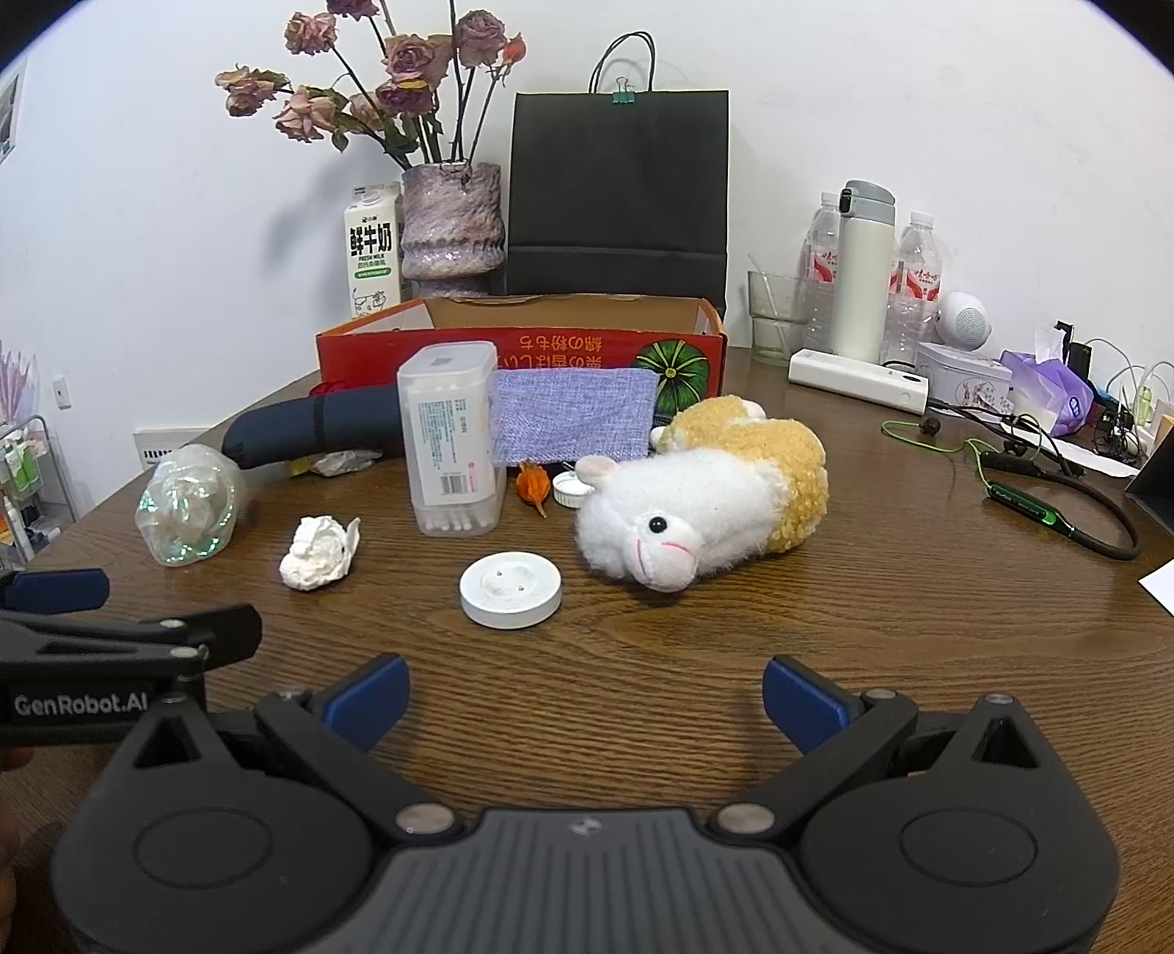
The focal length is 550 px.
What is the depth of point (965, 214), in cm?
53.4
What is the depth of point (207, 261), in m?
0.74
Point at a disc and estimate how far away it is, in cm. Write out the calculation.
Pixel: (511, 589)
Opposite edges: (458, 590), (562, 590)
Apparent size = 562 - 458 = 104 px
True size: about 4.1 cm
Depth = focal length * true size / apparent size = 550 * 4.1 / 104 = 21.7 cm
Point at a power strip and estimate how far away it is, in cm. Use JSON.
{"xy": [858, 378], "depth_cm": 48.5}
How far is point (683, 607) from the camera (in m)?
0.22
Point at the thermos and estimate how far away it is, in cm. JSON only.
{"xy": [866, 271], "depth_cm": 49.1}
